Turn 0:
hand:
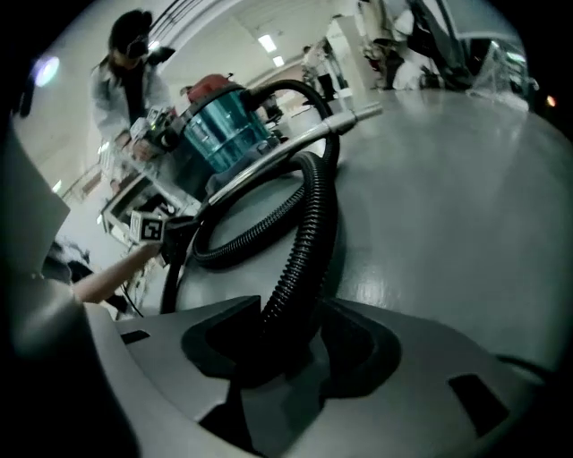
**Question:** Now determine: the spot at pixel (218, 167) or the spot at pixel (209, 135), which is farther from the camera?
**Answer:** spot at pixel (218, 167)

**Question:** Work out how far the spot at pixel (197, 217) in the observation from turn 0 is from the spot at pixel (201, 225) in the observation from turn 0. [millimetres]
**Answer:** 29

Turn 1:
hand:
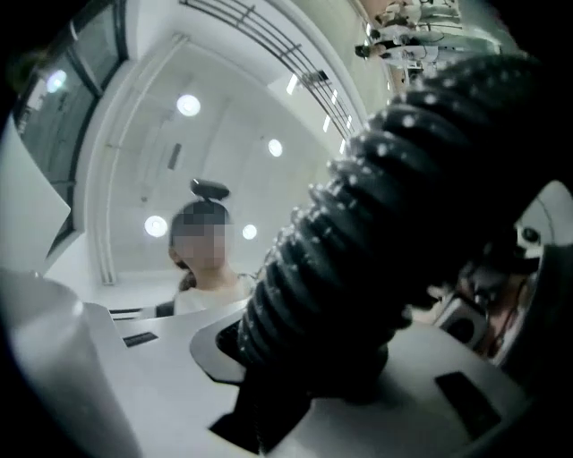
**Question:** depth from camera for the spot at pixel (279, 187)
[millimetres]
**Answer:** 5733

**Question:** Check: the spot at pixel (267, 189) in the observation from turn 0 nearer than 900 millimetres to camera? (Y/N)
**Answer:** Y

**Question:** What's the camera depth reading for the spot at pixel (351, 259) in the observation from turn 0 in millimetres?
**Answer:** 149

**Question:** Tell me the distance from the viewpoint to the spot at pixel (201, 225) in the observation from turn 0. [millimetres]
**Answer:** 396

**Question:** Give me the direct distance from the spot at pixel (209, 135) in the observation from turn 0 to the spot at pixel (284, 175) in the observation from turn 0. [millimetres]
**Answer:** 312

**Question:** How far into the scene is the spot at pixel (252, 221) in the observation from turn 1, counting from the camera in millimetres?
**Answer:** 5465

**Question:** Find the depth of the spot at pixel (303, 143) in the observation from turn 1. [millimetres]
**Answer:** 5407

